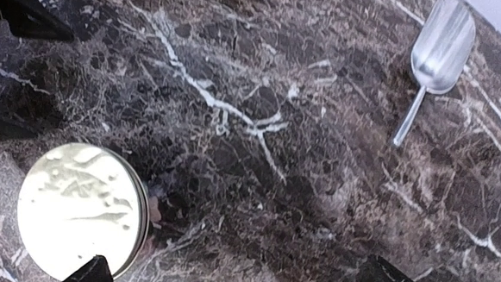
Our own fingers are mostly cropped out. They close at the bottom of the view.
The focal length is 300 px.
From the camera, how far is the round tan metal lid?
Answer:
Looks like 145 millimetres.
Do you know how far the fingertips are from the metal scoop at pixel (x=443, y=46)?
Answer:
Distance is 279 millimetres.
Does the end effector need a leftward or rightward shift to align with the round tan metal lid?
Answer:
It's left for the round tan metal lid.
